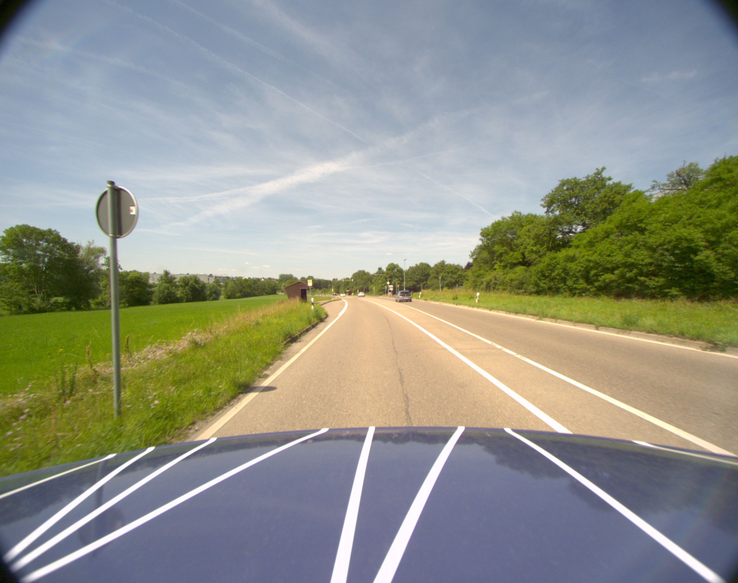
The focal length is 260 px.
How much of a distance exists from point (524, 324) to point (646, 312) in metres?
4.04

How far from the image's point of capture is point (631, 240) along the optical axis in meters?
14.1

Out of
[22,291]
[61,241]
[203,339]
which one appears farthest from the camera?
[61,241]

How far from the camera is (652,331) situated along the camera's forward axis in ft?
22.4

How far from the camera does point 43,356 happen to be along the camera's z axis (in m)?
10.1

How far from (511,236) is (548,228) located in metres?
13.2

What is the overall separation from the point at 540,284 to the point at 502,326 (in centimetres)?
1558

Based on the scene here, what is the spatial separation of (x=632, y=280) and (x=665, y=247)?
3.12 m

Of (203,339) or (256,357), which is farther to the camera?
(203,339)

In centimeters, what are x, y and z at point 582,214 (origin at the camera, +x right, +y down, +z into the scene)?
(2107, -754, 2590)

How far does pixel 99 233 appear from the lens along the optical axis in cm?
298

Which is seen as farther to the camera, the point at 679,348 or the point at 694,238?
the point at 694,238

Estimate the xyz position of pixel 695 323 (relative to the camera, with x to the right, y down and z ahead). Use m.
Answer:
(9.07, 0.90, 7.21)

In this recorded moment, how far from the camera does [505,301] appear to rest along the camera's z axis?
19.5 m

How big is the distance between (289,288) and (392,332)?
26445 millimetres

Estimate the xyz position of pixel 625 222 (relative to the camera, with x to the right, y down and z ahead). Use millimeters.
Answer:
(14851, -3985, 15185)

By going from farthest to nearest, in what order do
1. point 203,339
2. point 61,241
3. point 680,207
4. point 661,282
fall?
point 61,241 → point 680,207 → point 661,282 → point 203,339

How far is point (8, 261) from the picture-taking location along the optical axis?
62.0 meters

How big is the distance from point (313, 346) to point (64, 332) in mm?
22317

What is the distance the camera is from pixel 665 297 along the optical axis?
1277 cm

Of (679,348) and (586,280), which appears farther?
(586,280)

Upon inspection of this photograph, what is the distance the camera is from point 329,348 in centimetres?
781

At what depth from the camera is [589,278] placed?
1814cm
